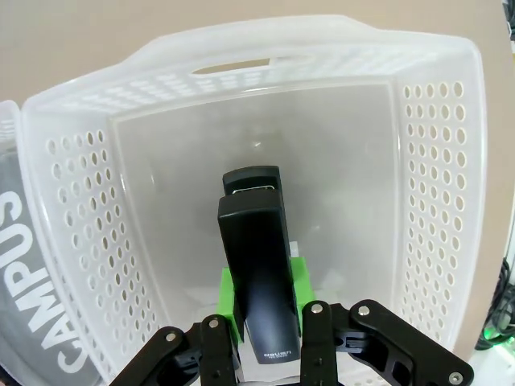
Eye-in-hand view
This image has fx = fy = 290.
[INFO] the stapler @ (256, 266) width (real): 0.03 meters
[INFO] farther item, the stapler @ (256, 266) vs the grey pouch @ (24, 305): The grey pouch
